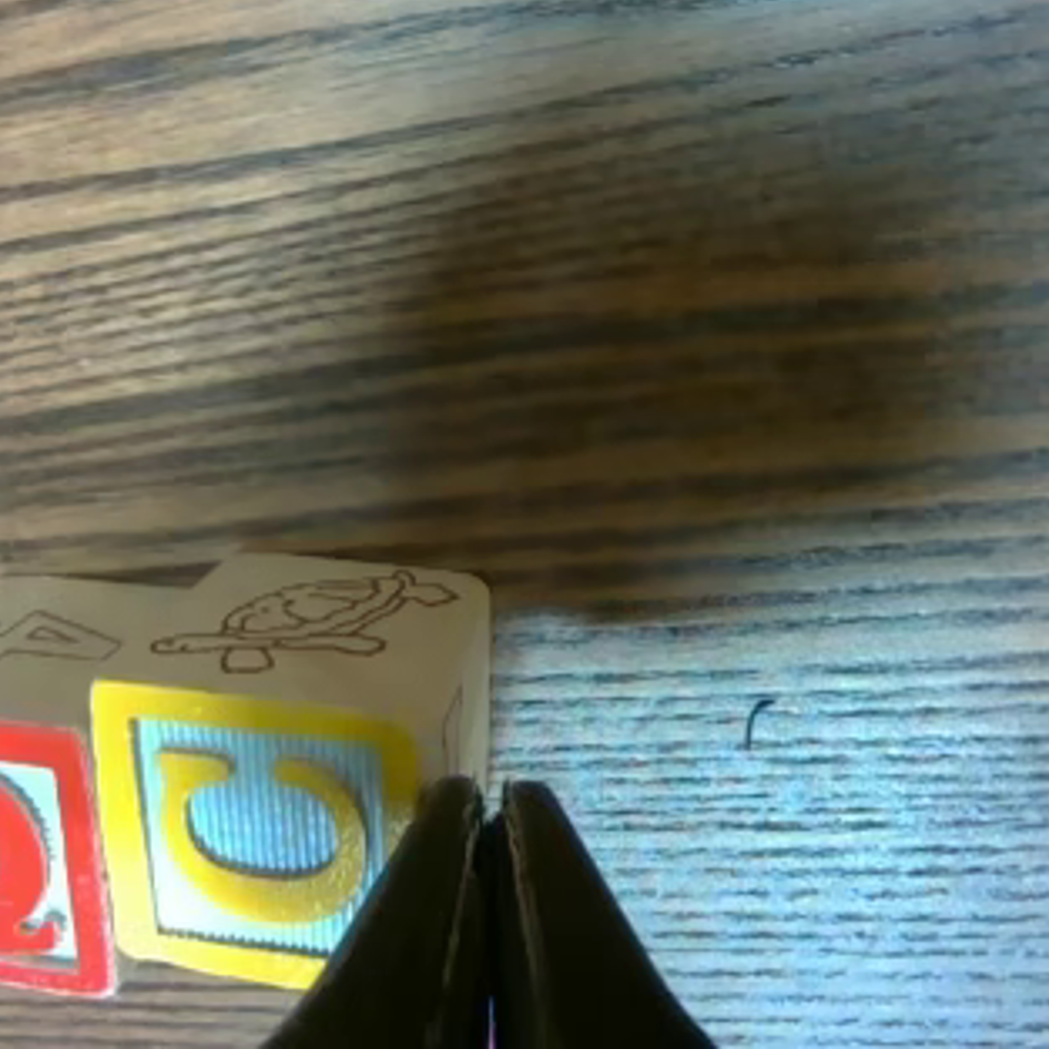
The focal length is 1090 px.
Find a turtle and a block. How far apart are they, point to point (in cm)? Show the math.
Turtle: at (313, 614), depth ~ 10.6 cm
Block: at (283, 715), depth ~ 8.9 cm
Offset across the image ~ 0.6 cm
Depth offset = 10.6 - 8.9 = 1.7 cm
Distance = sqrt(offset across the image**2 + depth offset**2) = sqrt(0.6**2 + 1.7**2) = 1.8 cm
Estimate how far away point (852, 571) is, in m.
0.108
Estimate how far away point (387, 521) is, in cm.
11.7
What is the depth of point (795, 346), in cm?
10.4
